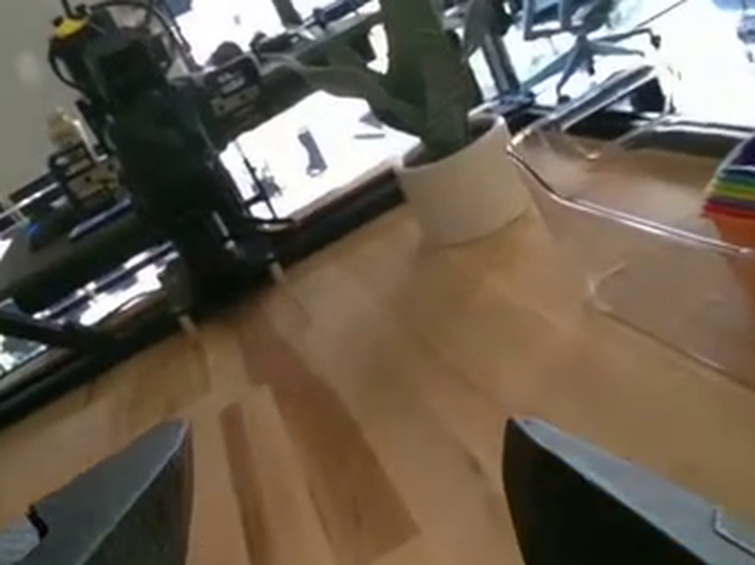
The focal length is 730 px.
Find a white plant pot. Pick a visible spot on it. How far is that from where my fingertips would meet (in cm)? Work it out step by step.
Where the fingertips would meet: at (359, 448), depth ≈ 10.9 cm
White plant pot: at (465, 190), depth ≈ 58.2 cm
Ahead = object depth - fingertip depth = 58.2 - 10.9 = 47.3 cm
Right of the fingertips ≈ 13.1 cm
Down from the fingertips ≈ -12.6 cm
Straight-line distance = √(ahead² + right² + down²) = √(47.3² + 13.1² + (-12.6)²) = 50.7 cm
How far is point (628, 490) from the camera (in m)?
0.08
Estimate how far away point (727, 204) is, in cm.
34.2
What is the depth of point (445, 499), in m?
0.36
